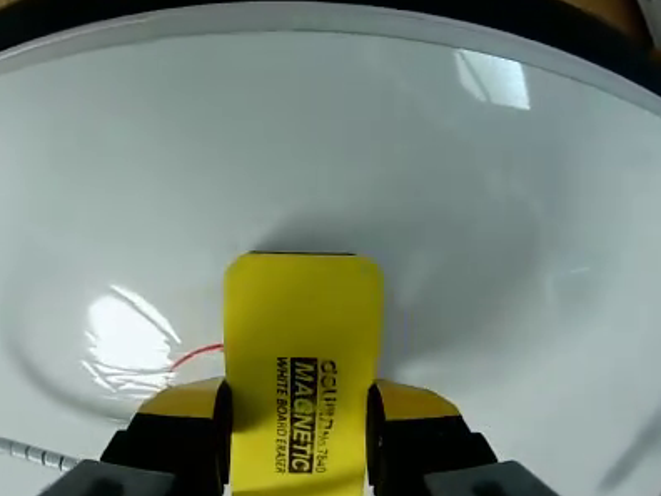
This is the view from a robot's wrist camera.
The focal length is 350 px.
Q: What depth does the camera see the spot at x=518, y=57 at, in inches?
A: 5.4 inches or so.
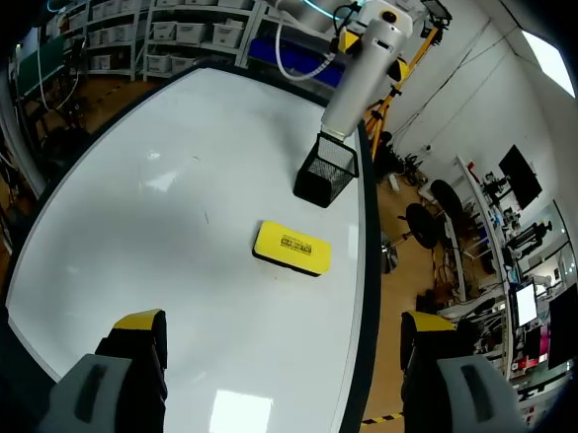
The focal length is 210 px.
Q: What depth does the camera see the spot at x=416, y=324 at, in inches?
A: 3.1 inches or so.
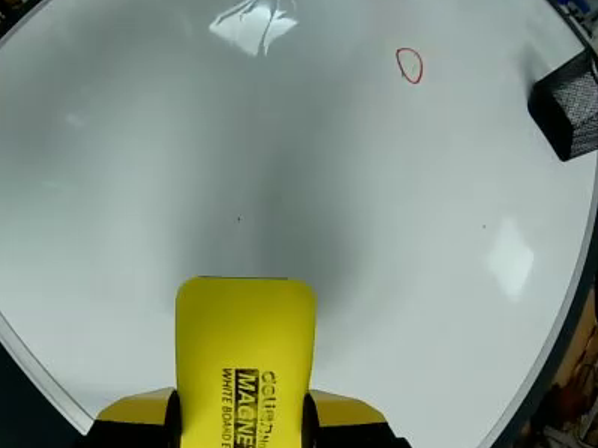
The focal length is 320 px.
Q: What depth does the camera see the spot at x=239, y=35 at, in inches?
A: 7.8 inches or so.
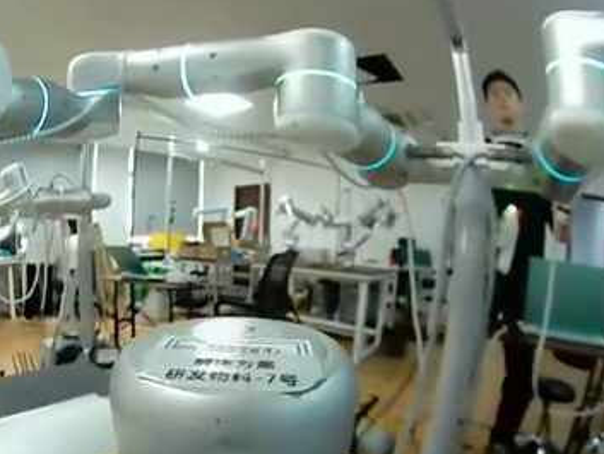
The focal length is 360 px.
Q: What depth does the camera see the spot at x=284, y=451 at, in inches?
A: 2.2 inches or so.
